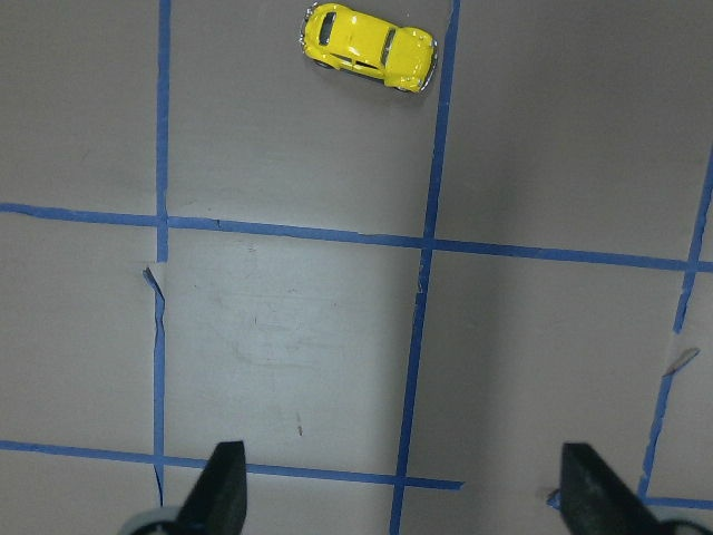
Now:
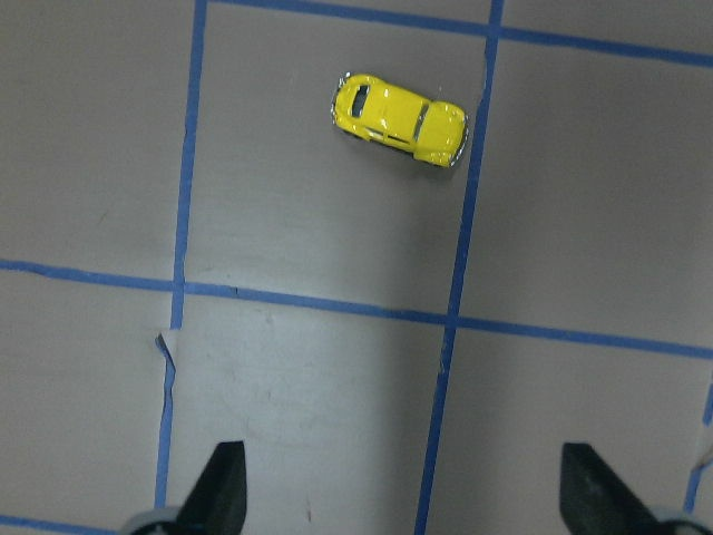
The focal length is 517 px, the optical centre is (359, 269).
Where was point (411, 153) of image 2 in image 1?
[382, 80]
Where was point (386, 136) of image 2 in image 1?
[354, 63]
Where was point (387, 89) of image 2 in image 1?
[354, 16]
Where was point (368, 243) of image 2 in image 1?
[343, 171]
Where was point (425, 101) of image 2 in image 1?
[391, 27]
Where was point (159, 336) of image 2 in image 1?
[147, 269]
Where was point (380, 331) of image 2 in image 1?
[359, 256]
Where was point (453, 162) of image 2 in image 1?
[424, 87]
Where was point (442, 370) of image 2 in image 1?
[420, 291]
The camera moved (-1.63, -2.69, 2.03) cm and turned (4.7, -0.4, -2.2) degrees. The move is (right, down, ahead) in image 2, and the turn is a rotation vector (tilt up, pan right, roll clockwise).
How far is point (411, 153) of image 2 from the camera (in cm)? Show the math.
Same point in image 1: (382, 80)
Lens distortion: small
With the camera's turn undone = (382, 80) rotated by (-4.7, 0.4, 2.2) degrees = (391, 128)
Shift in y = 128 - 153 = -25 px
Pixels from centre = 128 - 269 = -141 px
Depth = (focal length × move down - pixels from centre × move ahead) / shift = (517 × (-2.69) - (-141) × 2.03) / (-25) = (-1390.73 - (-286.23)) / (-25) = -1104.5 / (-25) = 44.2 cm
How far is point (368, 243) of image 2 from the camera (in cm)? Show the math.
Same point in image 1: (343, 171)
Lens distortion: small
With the camera's turn undone = (343, 171) rotated by (-4.7, 0.4, 2.2) degrees = (350, 214)
Shift in y = 214 - 243 = -29 px
Pixels from centre = 214 - 269 = -55 px
Depth = (focal length × move down - pixels from centre × move ahead) / shift = (517 × (-2.69) - (-55) × 2.03) / (-29) = (-1390.73 - (-111.65)) / (-29) = -1279.08 / (-29) = 44.1 cm
